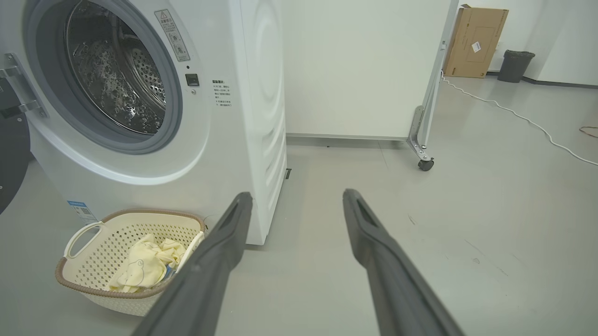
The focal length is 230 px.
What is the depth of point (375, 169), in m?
1.02
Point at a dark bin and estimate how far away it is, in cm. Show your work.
Pixel: (514, 65)
Opposite edges: (503, 63), (525, 69)
Apparent size = √((525 − 503)² + (69 − 63)²) = 23 px
Real size ≈ 23.8 cm
Distance = focal length × real size ÷ apparent size = 230 × 23.8 ÷ 23 = 238.0 cm
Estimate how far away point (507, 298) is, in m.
0.54
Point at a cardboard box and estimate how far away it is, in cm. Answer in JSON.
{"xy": [476, 41], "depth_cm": 241.5}
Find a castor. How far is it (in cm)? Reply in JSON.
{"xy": [424, 164], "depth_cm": 99.3}
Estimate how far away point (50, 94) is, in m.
0.47
